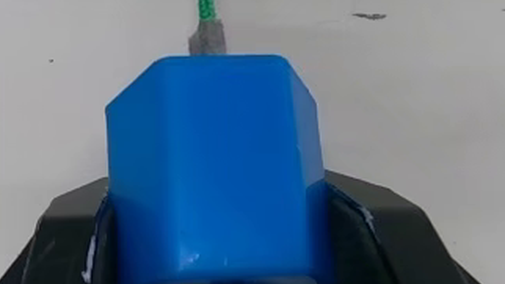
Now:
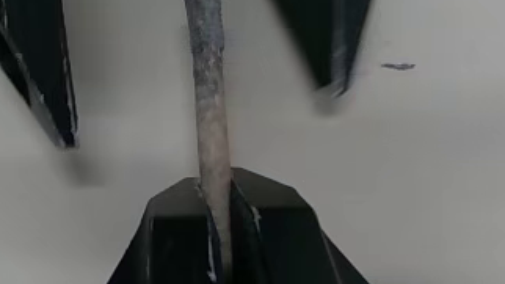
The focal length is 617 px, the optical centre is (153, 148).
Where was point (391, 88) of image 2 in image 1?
[361, 37]
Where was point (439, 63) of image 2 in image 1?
[411, 16]
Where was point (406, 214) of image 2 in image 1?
[370, 152]
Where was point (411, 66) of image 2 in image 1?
[382, 16]
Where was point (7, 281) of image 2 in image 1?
out of view
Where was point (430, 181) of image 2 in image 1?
[395, 122]
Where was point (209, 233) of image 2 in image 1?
on the gripper
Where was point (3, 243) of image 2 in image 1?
out of view
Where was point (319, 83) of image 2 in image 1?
moved
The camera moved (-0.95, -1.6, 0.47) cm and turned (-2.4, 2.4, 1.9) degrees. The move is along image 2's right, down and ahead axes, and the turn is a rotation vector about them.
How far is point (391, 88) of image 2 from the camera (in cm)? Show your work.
In image 1: (361, 37)
Lens distortion: small
Without the rotation = (361, 37) rotated by (2.4, -2.4, -1.9) degrees = (330, 5)
Shift in y = 5 - 88 = -83 px
Pixels from centre = 5 - 148 = -143 px
Depth = (focal length × move down - pixels from centre × move ahead) / shift = (617 × (-1.6) - (-143) × 0.47) / (-83) = (-987.2 - (-67.21)) / (-83) = -919.99 / (-83) = 11.1 cm
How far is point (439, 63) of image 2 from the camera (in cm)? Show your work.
In image 1: (411, 16)
Lens distortion: small
Without the rotation = (411, 16) rotated by (2.4, -2.4, -1.9) degrees = (379, -17)
Shift in y = -17 - 63 = -80 px
Pixels from centre = -17 - 148 = -165 px
Depth = (focal length × move down - pixels from centre × move ahead) / shift = (617 × (-1.6) - (-165) × 0.47) / (-80) = (-987.2 - (-77.55)) / (-80) = -909.65 / (-80) = 11.4 cm
